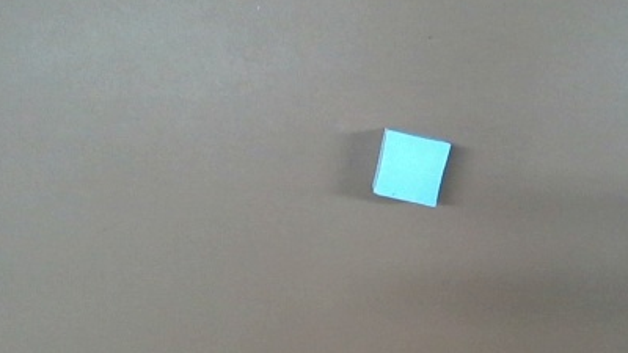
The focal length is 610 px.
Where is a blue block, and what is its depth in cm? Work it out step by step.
Location: (410, 162)
Endpoints: (404, 199), (418, 136)
Size in the image = √((418 - 404)² + (199 - 136)²) = 65 px
Real size ≈ 5.9 cm
Distance = focal length · real size / size in the image = 610 · 5.9 / 65 = 55.4 cm
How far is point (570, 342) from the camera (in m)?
0.656
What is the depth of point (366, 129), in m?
0.608
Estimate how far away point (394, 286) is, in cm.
64.2
